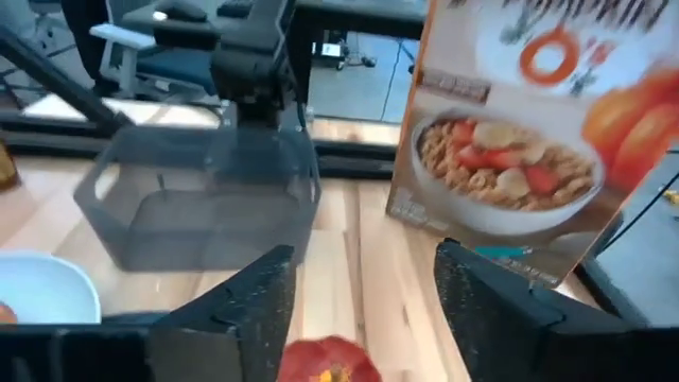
Is the apple at 331,361 sitting left or right of the fingertips?
left
End effector frame, image vertical: up or down toward the apple at 331,361?
down
Suppose you drive the end effector forward by 2 centimetres. Would you still come up short of the apple at 331,361? Reply YES or NO.
YES
